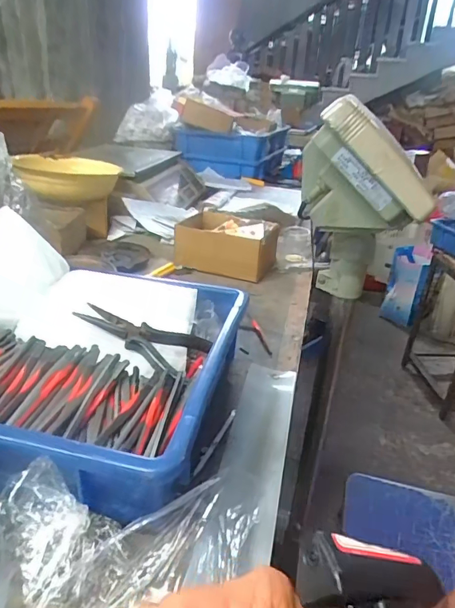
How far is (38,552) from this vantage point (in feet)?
0.911

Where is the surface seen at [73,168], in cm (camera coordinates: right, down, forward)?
(-30.0, -26.4, 88.8)

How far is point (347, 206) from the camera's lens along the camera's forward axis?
0.519m

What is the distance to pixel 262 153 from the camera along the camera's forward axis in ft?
4.429

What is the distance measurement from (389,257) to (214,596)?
200.2 cm

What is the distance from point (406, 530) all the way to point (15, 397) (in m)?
0.887

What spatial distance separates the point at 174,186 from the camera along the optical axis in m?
1.070

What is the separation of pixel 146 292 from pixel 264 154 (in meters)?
0.982

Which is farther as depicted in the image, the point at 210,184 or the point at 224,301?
the point at 210,184

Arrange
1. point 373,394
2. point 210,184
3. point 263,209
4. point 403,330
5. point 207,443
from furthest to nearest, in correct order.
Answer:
point 403,330
point 373,394
point 210,184
point 263,209
point 207,443

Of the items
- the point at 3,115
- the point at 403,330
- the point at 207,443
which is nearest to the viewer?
the point at 207,443

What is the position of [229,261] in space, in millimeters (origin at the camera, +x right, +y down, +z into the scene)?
(3, -68, 723)

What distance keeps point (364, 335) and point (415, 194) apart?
1518 millimetres

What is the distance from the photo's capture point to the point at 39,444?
0.288m

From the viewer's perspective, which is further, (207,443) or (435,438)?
(435,438)

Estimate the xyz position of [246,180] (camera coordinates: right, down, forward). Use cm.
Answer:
(5.4, -34.5, 127.8)

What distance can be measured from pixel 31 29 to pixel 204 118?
1.629 feet

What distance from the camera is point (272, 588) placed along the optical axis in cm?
18.7

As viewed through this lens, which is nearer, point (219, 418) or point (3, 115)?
point (219, 418)

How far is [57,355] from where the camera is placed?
398 mm

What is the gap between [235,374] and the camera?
498mm

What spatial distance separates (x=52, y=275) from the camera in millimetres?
494

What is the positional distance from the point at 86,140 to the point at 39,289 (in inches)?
30.28
